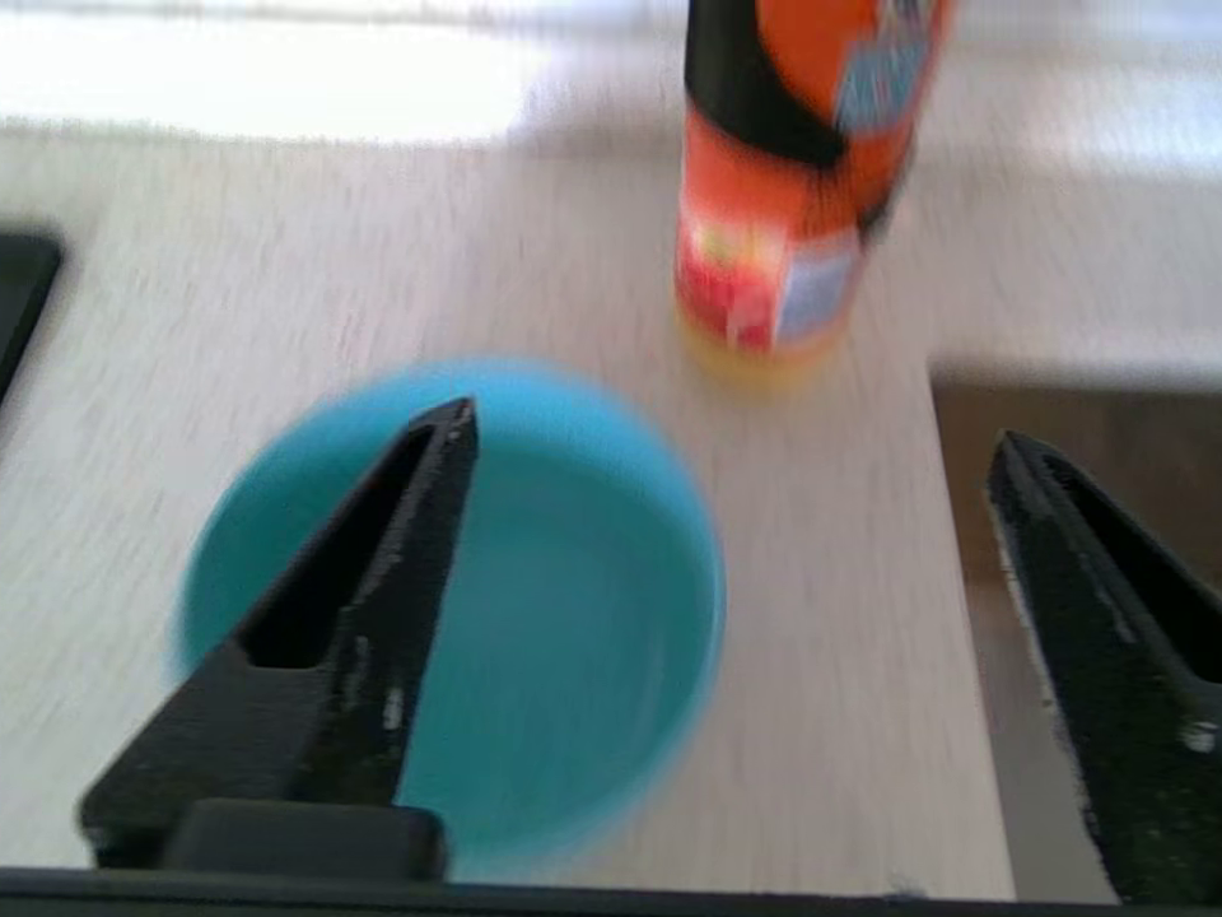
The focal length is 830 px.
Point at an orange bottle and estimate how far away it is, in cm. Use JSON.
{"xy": [808, 68], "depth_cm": 16.8}
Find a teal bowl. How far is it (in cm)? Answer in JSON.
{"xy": [577, 651], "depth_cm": 21.6}
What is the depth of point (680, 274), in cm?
25.1
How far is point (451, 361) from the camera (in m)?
0.265
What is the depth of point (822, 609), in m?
0.228
